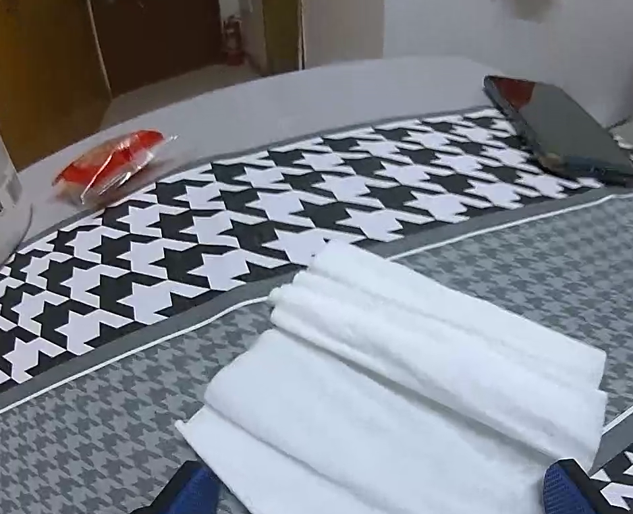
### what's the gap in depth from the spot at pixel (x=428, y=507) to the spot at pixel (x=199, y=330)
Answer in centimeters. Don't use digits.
Six centimetres.

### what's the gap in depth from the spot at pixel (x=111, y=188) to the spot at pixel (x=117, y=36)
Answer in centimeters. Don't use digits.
Two hundred sixty-five centimetres.

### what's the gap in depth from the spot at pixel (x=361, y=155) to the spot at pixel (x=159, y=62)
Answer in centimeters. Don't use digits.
Two hundred ninety-four centimetres.

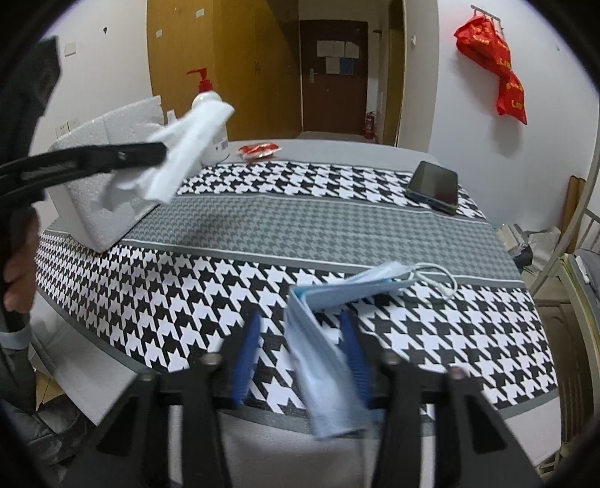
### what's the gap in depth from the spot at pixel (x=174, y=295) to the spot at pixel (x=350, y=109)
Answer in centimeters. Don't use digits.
Two hundred ninety-four centimetres.

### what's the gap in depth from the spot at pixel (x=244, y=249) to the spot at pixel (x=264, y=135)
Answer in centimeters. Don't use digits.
One hundred eighty centimetres.

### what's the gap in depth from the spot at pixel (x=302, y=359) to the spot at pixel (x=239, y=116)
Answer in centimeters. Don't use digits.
One hundred thirty-four centimetres.

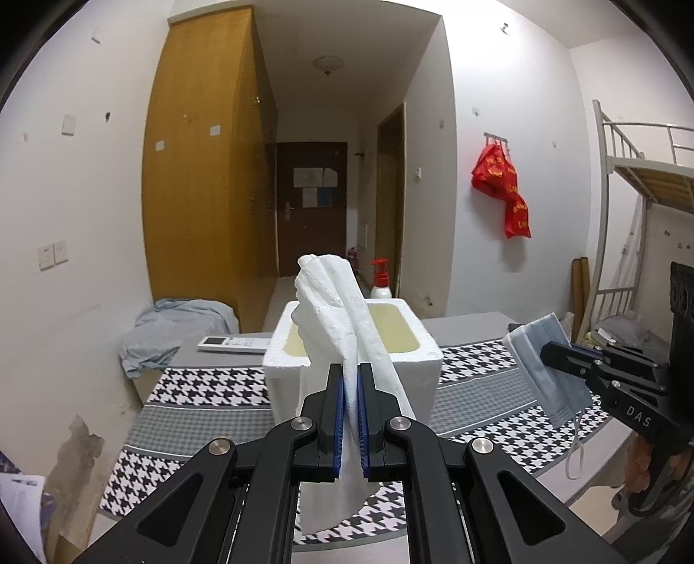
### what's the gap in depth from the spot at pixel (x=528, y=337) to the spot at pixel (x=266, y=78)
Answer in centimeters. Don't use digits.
One hundred sixty-eight centimetres.

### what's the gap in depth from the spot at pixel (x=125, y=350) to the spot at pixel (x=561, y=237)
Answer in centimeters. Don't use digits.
Sixty-seven centimetres.

